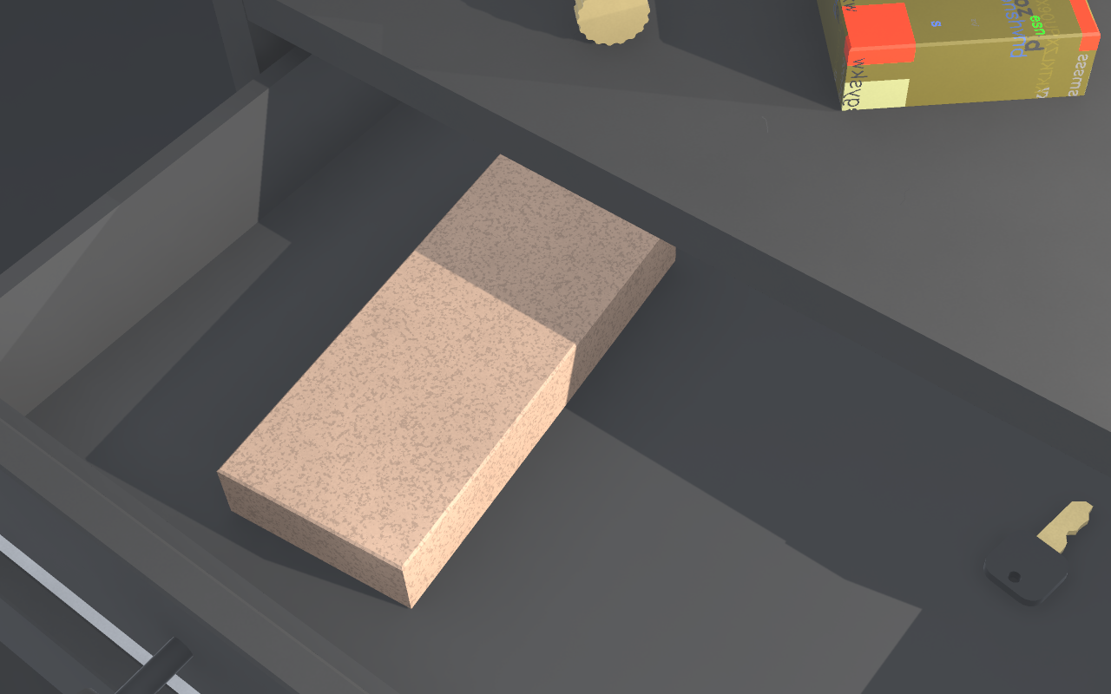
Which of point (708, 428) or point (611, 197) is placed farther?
point (708, 428)

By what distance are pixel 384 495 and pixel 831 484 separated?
143 millimetres

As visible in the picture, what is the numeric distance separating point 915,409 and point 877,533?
52mm

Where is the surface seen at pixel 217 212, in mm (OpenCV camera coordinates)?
(-123, -49, 581)

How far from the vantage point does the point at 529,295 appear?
1.777 feet

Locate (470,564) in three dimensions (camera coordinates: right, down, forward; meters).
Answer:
(-0.027, 0.068, 0.504)

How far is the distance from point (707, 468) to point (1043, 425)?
4.74 inches

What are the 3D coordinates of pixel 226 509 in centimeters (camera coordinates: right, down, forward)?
(-10.7, 5.3, 52.1)

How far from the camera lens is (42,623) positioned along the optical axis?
52.4 centimetres

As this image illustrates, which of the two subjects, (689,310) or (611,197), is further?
(689,310)

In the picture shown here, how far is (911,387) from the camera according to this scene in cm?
54.0

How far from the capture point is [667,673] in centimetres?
47.7

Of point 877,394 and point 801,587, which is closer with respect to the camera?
point 801,587

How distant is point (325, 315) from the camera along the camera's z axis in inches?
22.53

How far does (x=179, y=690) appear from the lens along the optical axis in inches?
20.45

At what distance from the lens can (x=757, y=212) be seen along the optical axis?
0.479 metres

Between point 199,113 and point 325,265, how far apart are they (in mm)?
646

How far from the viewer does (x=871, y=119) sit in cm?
50.2

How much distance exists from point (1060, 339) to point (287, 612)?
0.225m

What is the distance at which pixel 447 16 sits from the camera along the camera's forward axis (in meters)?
0.543

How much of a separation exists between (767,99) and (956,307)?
100mm
